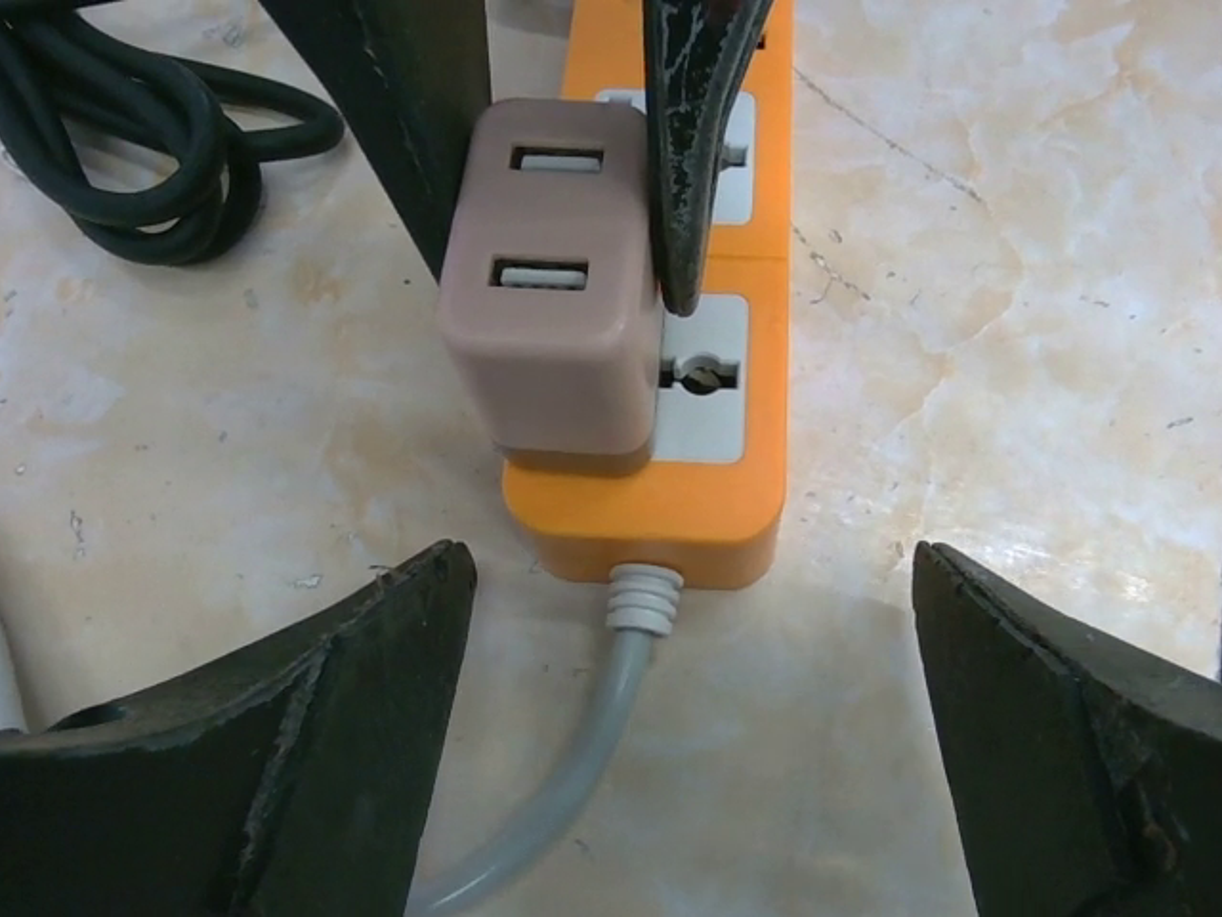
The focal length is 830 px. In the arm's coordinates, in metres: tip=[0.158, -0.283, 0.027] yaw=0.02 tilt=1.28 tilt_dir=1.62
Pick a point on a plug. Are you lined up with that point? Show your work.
Plug: pixel (548, 314)
Spot straight below the gripper: (689, 565)
Gap right in the picture ≈ -0.013 m
Gap up in the picture ≈ 0.014 m
Picture right, in the arm's axes = (cos(yaw), sin(yaw)) = (cos(0.02), sin(0.02)) = (1.000, 0.020)
Picture up, in the arm's axes = (-sin(yaw), cos(yaw)) = (-0.020, 1.000)
Move = gap right × picture right + gap up × picture up = -0.013 × (1.000, 0.020) + 0.014 × (-0.020, 1.000) = (-0.013, 0.014) m
Target = tip + move = (0.158, -0.283) + (-0.013, 0.014) = (0.145, -0.269) m
Distance to move = √((-0.013)² + 0.014²) = 0.019 m
Lined up (within 0.02 m)? 0.019 < 0.02, so yes
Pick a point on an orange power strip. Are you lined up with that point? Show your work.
Orange power strip: pixel (684, 516)
Spot straight below the gripper: (689, 565)
Gap right in the picture ≈ 0.001 m
Gap up in the picture ≈ 0.003 m
Picture right, in the arm's axes = (cos(yaw), sin(yaw)) = (cos(0.02), sin(0.02)) = (1.000, 0.020)
Picture up, in the arm's axes = (-sin(yaw), cos(yaw)) = (-0.020, 1.000)
Move = gap right × picture right + gap up × picture up = 0.001 × (1.000, 0.020) + 0.003 × (-0.020, 1.000) = (0.001, 0.003) m
Target = tip + move = (0.158, -0.283) + (0.001, 0.003) = (0.159, -0.280) m
Distance to move = √(0.001² + 0.003²) = 0.003 m
Lined up (within 0.02 m)? 0.003 < 0.02, so yes
